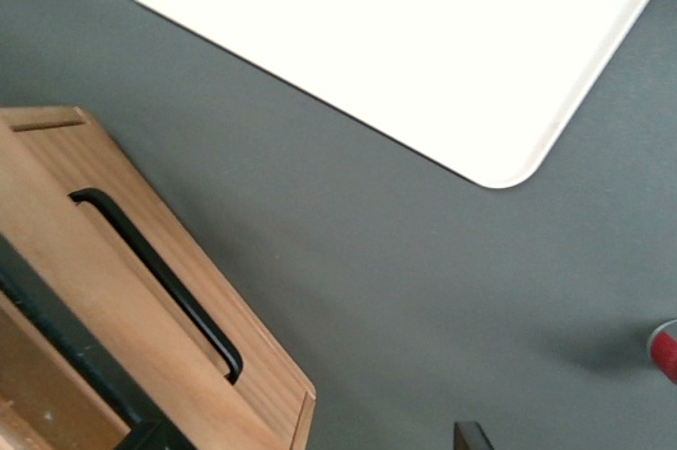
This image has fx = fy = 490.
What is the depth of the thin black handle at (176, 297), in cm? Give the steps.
True size ~ 16.1 cm
Opposite edges: (84, 190), (241, 372)
Size in pixels = sqrt((241 - 84)**2 + (372 - 190)**2) = 240 px
Depth = focal length * true size / size in pixels = 490 * 16.1 / 240 = 32.9 cm
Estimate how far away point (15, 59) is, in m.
0.418
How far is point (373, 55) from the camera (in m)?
0.386
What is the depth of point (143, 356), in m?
0.249
